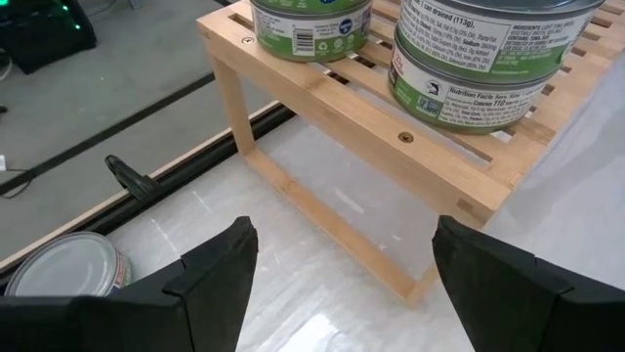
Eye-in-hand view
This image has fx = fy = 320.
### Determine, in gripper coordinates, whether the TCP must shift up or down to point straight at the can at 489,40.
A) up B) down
A

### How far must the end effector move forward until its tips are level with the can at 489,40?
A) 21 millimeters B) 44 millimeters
B

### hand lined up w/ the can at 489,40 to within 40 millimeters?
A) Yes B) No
B

